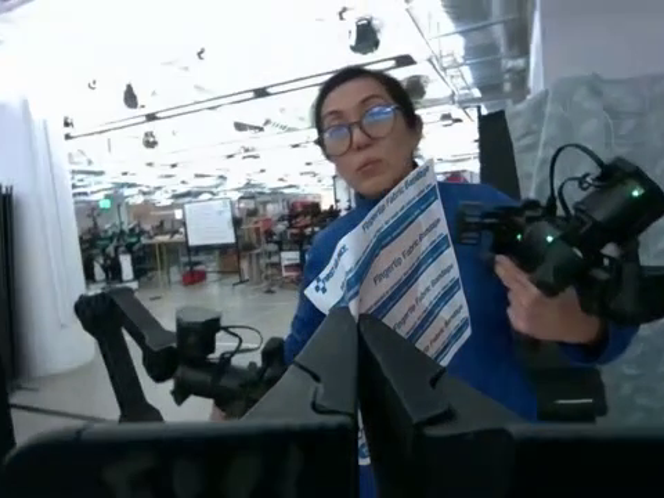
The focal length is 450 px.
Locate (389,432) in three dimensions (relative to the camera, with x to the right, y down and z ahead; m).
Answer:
(0.010, 0.031, 0.077)

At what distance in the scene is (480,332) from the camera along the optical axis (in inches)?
21.87

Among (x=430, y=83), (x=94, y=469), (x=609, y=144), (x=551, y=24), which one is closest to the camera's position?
(x=94, y=469)

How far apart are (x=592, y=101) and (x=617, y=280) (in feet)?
5.207

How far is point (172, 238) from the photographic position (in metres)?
4.612

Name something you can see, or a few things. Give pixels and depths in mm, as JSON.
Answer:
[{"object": "person", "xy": [368, 161], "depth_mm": 623}]

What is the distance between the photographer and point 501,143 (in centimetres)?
202.4

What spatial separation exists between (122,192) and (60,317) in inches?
60.28

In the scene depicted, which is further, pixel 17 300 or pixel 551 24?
pixel 17 300

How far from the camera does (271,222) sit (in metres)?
4.684

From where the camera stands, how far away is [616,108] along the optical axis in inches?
65.25

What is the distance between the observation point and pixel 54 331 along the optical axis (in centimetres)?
350.7

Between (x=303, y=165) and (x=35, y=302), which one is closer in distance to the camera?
(x=35, y=302)

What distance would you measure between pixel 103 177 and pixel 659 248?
4.644 m

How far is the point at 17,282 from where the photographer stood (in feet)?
11.206

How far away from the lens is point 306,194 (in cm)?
471.9

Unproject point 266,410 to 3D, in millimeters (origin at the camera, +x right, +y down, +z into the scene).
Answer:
(-9, 22, 61)

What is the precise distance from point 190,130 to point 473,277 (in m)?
4.524
